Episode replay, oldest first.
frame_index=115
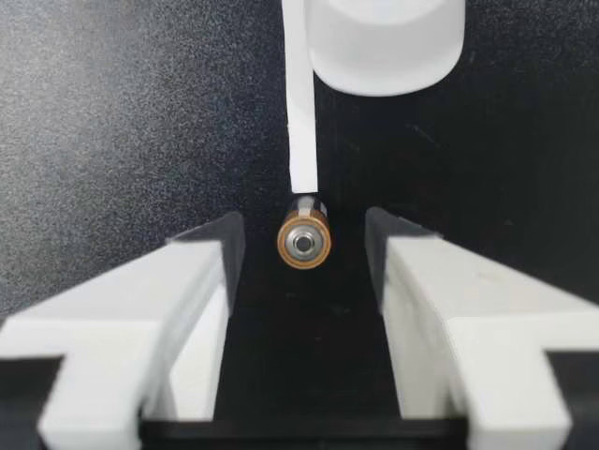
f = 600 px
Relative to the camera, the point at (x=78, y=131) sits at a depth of 20 centimeters.
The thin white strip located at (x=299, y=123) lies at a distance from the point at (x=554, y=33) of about 9 centimeters.
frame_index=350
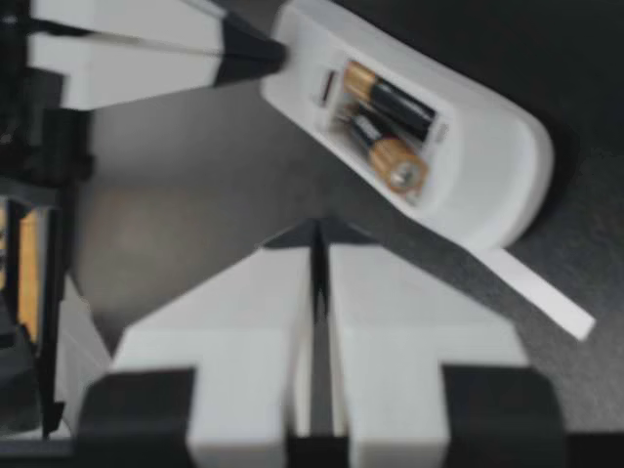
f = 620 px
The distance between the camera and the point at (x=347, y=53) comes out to 23 centimeters.
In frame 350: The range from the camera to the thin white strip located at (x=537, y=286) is 20 centimeters.
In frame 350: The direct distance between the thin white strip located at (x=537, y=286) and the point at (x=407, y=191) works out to 5 centimeters.
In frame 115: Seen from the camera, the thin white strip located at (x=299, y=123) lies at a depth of 20 centimeters.
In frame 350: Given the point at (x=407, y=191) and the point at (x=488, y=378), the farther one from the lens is the point at (x=407, y=191).
